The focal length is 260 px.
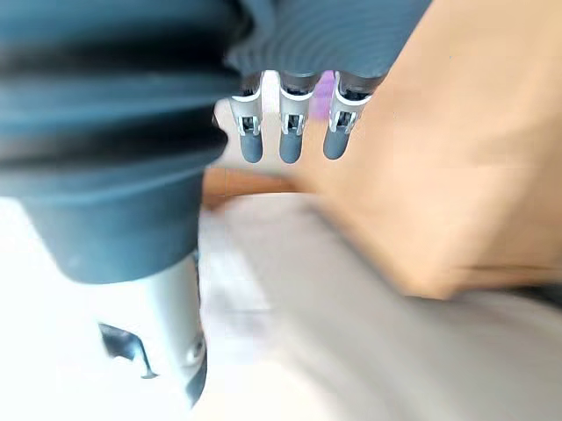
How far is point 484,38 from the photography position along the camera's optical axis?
194 mm

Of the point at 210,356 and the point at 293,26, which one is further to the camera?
the point at 210,356

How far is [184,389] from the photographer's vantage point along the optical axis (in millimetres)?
93

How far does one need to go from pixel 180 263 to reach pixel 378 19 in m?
0.08

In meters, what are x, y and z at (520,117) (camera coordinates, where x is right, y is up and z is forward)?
(0.175, 0.073, 0.185)

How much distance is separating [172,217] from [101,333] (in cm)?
4.7

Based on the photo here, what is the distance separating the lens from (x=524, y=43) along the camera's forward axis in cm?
17.4

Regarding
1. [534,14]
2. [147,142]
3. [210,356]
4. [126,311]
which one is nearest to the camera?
[147,142]

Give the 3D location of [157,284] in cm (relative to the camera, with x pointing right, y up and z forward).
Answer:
(-3.1, -1.7, 7.1)

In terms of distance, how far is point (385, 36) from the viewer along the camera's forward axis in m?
0.07

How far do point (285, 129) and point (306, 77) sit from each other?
0.144ft

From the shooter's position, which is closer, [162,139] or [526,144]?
[162,139]

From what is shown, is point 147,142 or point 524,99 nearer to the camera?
point 147,142

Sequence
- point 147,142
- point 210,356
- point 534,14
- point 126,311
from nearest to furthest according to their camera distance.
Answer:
1. point 147,142
2. point 126,311
3. point 534,14
4. point 210,356

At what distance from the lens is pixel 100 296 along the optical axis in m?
0.07

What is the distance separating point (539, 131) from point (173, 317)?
0.835 feet

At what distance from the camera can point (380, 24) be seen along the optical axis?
0.215 feet

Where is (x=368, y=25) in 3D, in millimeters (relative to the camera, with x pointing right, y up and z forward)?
(23, 48, 65)

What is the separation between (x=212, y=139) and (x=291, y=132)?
0.378 feet

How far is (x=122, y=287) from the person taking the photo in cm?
6.9

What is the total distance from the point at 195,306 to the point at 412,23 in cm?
10.1

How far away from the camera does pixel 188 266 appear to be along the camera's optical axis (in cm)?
7.6

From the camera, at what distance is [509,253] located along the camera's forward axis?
0.26 m
